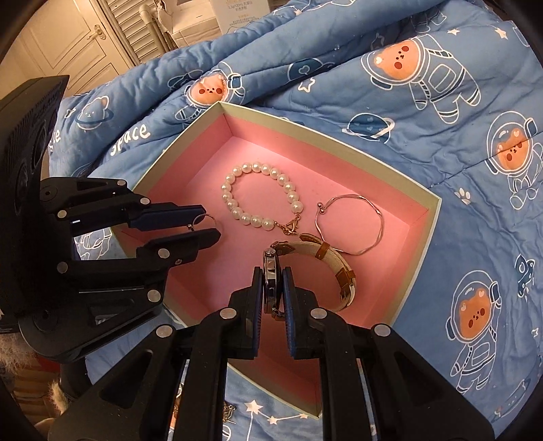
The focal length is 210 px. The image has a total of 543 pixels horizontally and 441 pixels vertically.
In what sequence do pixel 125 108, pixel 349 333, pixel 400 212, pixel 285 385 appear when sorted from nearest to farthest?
pixel 349 333, pixel 285 385, pixel 400 212, pixel 125 108

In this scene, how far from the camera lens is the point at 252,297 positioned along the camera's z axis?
0.09 meters

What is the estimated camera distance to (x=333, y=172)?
0.16 metres

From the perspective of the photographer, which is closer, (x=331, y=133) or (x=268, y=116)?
(x=268, y=116)

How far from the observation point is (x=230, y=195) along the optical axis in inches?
6.91

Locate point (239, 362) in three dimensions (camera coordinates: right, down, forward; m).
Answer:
(-0.018, 0.079, 0.094)

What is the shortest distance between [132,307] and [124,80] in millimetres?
257

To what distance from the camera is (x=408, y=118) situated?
153mm

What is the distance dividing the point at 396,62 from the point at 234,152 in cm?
18.1

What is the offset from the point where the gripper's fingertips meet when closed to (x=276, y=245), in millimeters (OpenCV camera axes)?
(2, -18, 17)

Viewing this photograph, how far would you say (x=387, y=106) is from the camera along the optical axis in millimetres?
156

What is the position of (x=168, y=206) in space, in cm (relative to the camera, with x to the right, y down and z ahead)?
(-7.4, -0.9, 13.8)

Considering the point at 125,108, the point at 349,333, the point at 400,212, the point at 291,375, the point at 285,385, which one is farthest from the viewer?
the point at 125,108

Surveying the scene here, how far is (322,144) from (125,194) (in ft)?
0.49

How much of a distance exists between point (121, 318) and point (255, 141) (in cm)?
18.4

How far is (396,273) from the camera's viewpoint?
121 millimetres

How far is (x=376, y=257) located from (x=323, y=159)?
86 mm

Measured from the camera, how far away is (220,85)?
0.19m

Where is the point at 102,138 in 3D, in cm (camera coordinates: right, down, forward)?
(-22.2, -10.6, 19.3)

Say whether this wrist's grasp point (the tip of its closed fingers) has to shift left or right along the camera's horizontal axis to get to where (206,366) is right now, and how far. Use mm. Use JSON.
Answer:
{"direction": "left", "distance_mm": 21}

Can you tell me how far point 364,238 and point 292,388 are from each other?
11.8cm

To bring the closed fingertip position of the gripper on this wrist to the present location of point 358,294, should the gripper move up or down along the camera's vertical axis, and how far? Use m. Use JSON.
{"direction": "down", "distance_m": 0.018}

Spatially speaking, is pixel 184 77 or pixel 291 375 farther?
pixel 184 77

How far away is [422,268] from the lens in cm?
12.9

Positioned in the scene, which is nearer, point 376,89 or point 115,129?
point 376,89

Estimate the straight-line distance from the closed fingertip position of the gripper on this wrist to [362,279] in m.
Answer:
0.07

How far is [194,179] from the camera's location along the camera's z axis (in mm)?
196
